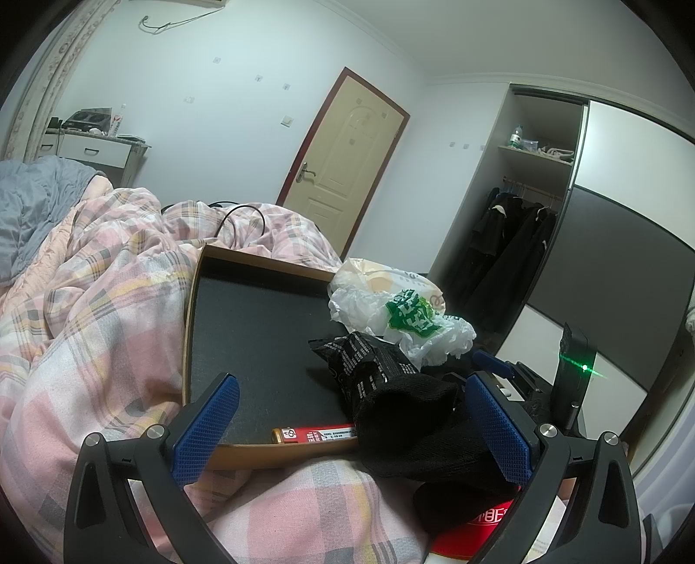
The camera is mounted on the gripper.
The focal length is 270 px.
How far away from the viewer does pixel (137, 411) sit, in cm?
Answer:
9.8 cm or so.
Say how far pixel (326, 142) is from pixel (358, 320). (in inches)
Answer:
roughly 86.9 in
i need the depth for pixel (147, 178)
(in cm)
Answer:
I'd estimate 137.6 cm.
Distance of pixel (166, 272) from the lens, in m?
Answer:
Close to 0.157 m.
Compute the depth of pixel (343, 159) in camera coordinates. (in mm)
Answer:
That's 2181 mm.
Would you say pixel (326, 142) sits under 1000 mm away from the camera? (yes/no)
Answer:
No.
